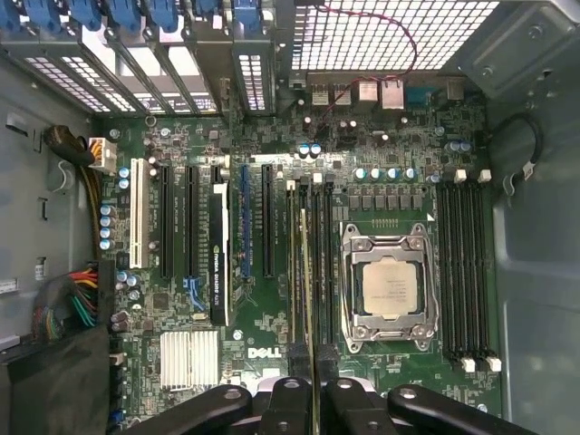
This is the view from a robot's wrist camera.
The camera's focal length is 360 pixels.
### If you kept only the pixel columns with index above width / 2, would the processor seen at (389, 288) still be visible?
A) yes B) no
A

### If this photo were printed on thin paper and viewed from the front, which side would the processor seen at (389, 288) be on, right or left?
A) left B) right
B

